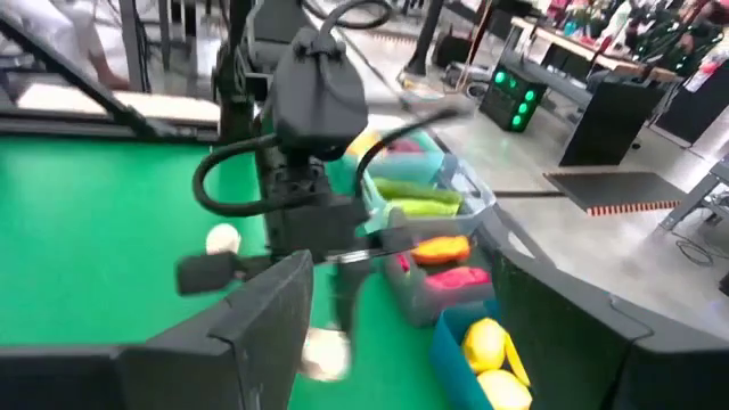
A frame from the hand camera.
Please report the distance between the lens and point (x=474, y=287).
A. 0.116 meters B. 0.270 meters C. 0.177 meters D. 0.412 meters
D
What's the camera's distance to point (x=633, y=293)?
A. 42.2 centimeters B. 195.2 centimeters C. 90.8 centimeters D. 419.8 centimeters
B
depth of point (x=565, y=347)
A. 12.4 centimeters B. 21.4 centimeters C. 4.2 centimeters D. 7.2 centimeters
D
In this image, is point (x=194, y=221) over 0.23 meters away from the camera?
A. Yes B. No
A
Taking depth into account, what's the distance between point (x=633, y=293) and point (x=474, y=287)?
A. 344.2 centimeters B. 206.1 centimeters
B
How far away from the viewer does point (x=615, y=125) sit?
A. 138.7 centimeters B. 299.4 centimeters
B
